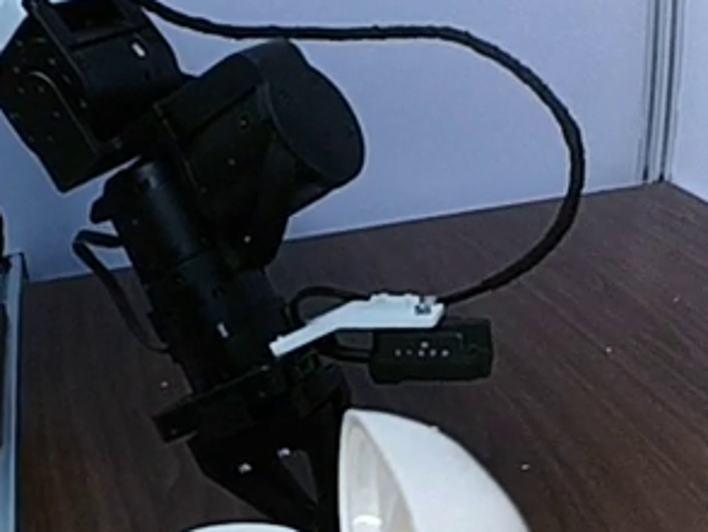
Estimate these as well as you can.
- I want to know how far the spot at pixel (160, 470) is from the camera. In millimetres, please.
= 455
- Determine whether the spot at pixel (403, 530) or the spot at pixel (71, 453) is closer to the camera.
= spot at pixel (403, 530)
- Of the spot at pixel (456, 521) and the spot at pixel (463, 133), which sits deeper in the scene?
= spot at pixel (463, 133)
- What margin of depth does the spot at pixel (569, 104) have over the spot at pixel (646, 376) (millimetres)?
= 335
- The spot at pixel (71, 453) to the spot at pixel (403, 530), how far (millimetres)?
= 435
